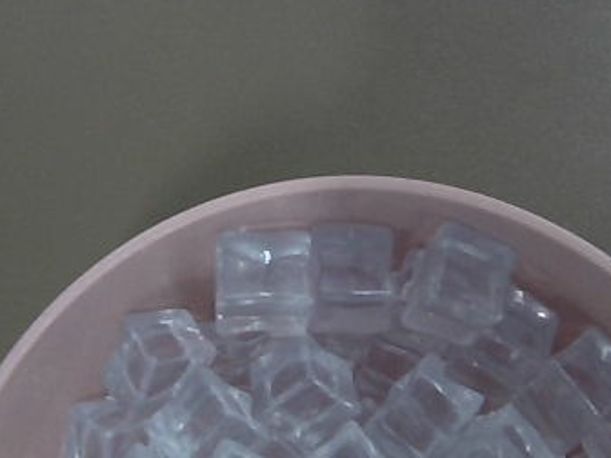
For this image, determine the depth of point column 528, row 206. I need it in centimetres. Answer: Depth: 29.1 centimetres.
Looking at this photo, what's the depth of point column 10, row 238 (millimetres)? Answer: Estimated at 332 millimetres.
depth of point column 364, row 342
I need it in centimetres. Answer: Maybe 22.8 centimetres.
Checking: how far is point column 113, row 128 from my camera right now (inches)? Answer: Estimated at 13.1 inches.
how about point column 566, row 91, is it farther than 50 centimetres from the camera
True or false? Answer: False
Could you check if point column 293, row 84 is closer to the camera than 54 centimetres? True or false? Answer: True
